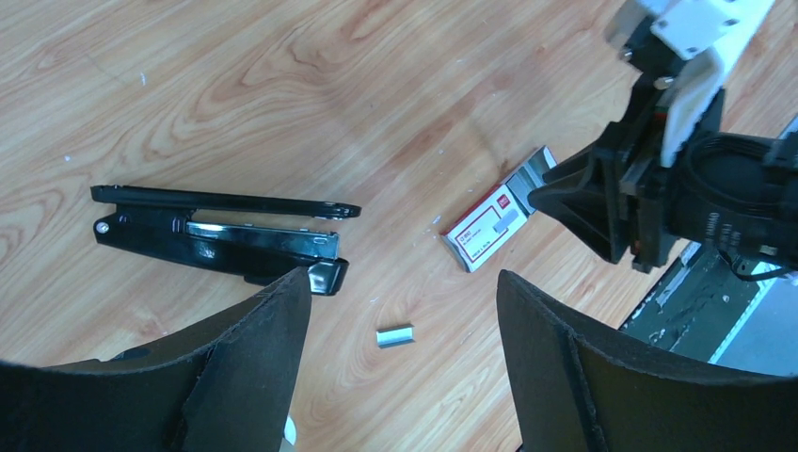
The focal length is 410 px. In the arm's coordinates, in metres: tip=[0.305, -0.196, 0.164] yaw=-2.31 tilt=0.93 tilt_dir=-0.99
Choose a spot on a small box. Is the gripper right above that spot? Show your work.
Small box: at (488, 223)
Where the gripper would land: (339, 254)
Offset right in the picture ~ 0.122 m
Offset up in the picture ~ 0.022 m
Picture right, in the arm's axes = (cos(yaw), sin(yaw)) = (cos(-2.31), sin(-2.31)) = (-0.674, -0.739)
Picture up, in the arm's axes = (-sin(yaw), cos(yaw)) = (0.739, -0.674)
Move = offset right * picture right + offset up * picture up = 0.122 * (-0.674, -0.739) + 0.022 * (0.739, -0.674) = (-0.066, -0.105) m
New position = tip + move = (0.305, -0.196) + (-0.066, -0.105) = (0.239, -0.301) m
Distance to move = sqrt((-0.066)**2 + (-0.105)**2) = 0.124 m
Lined up (within 0.02 m)? 0.124 >= 0.02, so no
